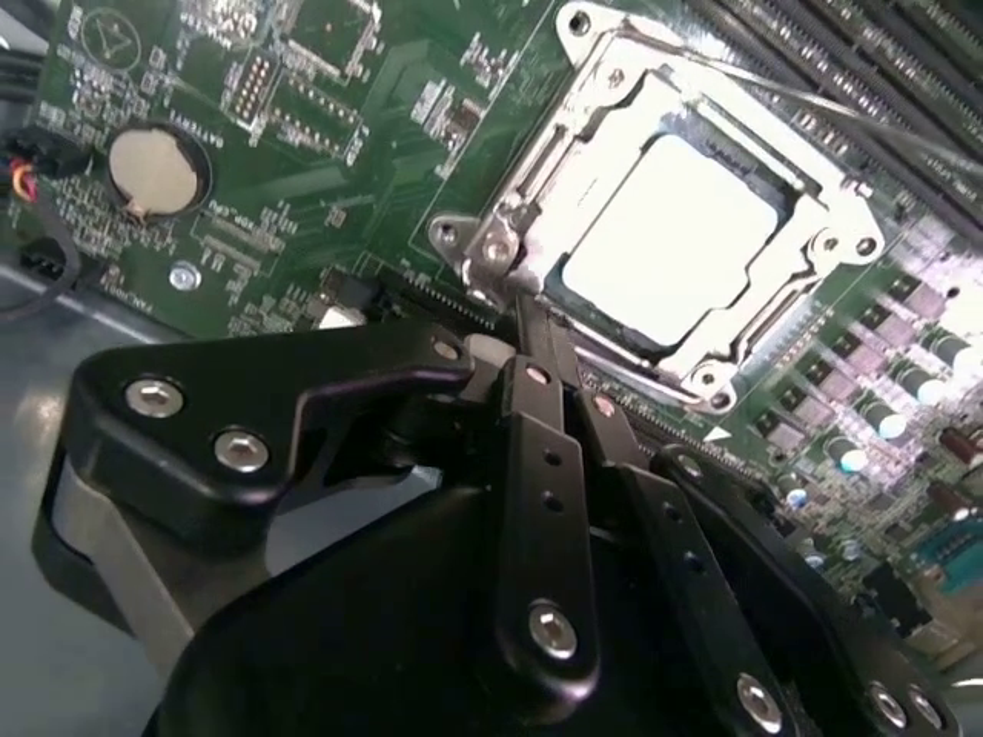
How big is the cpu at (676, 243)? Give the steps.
Physical size: about 4.5 cm
Endpoints: (620, 321), (729, 171)
Size in the image = sqrt((729 - 620)^2 + (321 - 171)^2) = 185 px
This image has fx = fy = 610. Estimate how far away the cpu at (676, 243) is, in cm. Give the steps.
Depth = focal length * physical size / size in the image = 610 * 4.5 / 185 = 14.8 cm
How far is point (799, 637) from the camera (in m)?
0.089
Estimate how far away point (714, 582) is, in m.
0.082
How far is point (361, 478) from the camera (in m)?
0.105
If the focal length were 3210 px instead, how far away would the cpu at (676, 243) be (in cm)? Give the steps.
Depth = focal length * physical size / size in the image = 3210 * 4.5 / 185 = 78.1 cm
